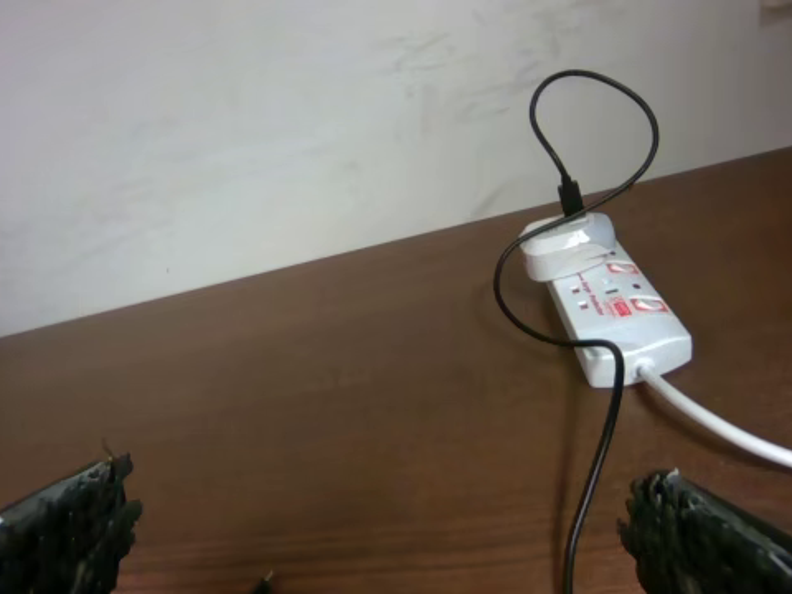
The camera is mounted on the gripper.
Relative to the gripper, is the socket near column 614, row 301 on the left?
no

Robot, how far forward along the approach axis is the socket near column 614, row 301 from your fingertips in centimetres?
26.5 cm

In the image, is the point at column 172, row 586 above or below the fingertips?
below

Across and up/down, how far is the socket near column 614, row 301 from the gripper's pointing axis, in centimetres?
right 15.6 cm; down 8.6 cm

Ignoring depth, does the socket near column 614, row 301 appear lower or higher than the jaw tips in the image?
higher

